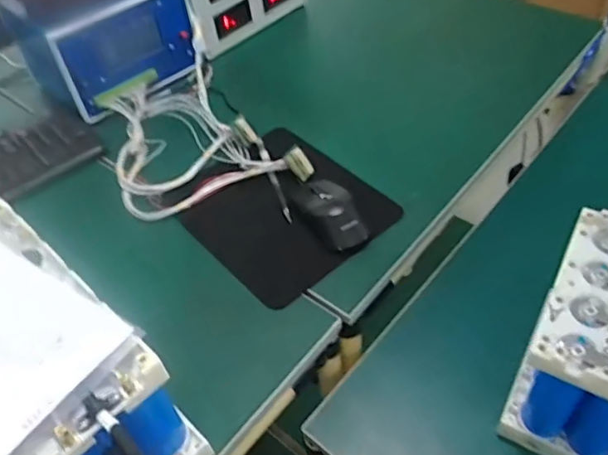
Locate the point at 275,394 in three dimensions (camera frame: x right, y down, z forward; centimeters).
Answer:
(-2.6, 15.7, 52.6)

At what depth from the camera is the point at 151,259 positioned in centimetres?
63.9

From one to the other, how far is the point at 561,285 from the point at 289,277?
0.27 m

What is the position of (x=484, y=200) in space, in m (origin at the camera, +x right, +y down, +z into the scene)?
(0.383, -0.056, 1.150)

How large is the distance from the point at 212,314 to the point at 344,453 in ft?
0.65

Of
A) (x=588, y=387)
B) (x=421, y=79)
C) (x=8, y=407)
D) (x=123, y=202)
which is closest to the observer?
(x=8, y=407)

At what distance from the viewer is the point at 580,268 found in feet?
1.56

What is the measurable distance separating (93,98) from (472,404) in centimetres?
62.3

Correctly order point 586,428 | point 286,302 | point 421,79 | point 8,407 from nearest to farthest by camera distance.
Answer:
1. point 8,407
2. point 586,428
3. point 286,302
4. point 421,79

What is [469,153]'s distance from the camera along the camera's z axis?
3.262 feet

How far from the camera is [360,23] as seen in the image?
103.6cm

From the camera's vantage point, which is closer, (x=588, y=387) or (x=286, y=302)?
(x=588, y=387)

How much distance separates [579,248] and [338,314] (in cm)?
23.6

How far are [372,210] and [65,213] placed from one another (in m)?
0.36

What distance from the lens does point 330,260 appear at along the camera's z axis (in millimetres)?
610

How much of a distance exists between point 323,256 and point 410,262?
9.9cm

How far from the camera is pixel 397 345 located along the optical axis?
59.4 centimetres

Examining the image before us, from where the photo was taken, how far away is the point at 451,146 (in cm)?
100.9

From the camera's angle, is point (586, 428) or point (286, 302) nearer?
point (586, 428)

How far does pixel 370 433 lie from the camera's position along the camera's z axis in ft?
1.79

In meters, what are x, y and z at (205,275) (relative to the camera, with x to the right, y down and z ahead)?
(-0.110, 0.054, 0.626)

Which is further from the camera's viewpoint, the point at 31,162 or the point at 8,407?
the point at 31,162

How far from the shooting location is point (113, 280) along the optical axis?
628 mm
